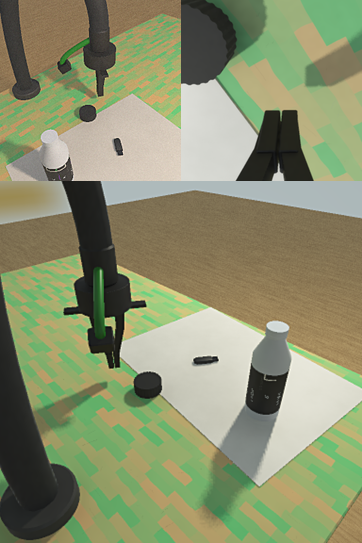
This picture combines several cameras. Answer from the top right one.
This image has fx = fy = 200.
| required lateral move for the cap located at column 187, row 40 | Left. |
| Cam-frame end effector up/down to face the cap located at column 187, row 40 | Up. |
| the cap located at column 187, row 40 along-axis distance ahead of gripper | 6 mm. |
